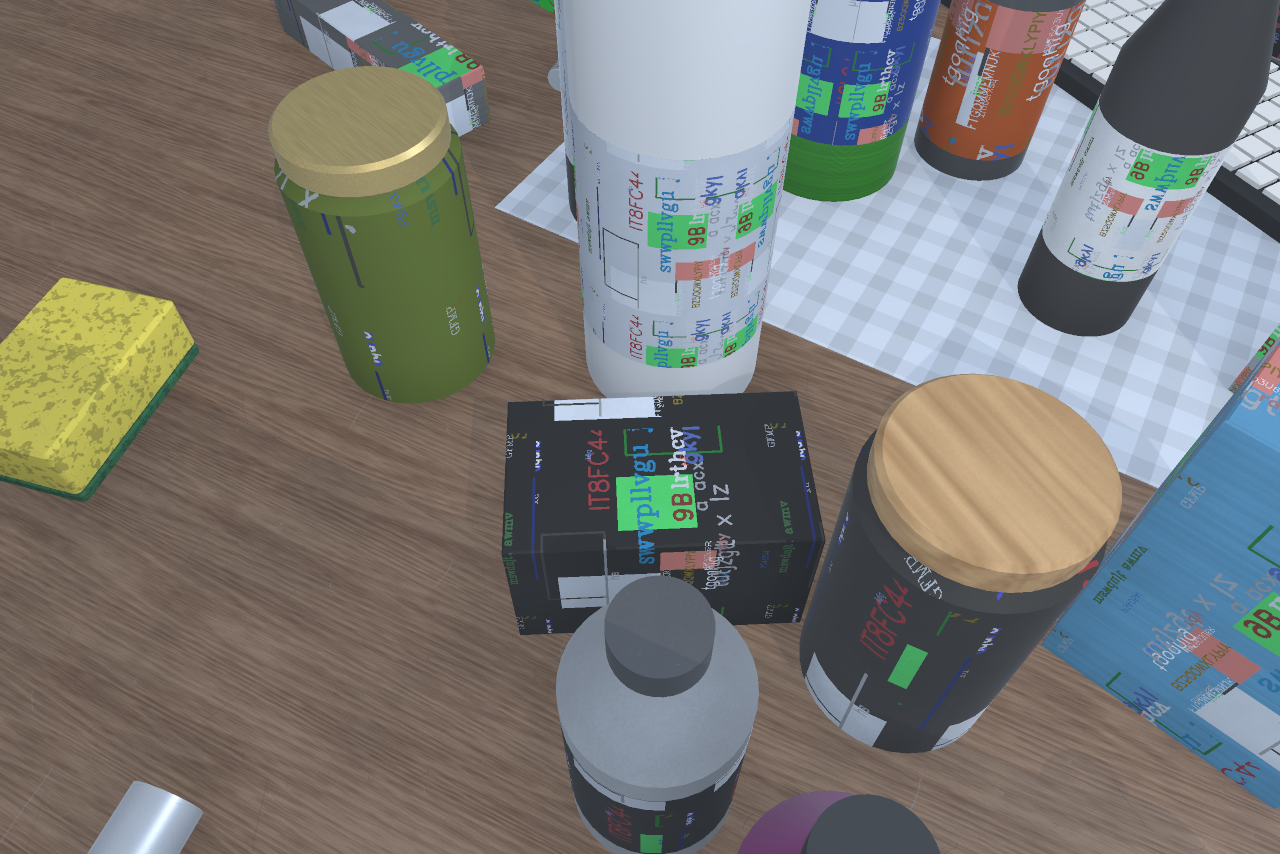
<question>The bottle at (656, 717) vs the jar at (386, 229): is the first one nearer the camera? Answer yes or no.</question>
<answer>yes</answer>
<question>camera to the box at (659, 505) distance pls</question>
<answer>About 354 mm from the camera.</answer>
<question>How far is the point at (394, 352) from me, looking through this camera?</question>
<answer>Its depth is about 434 mm.</answer>
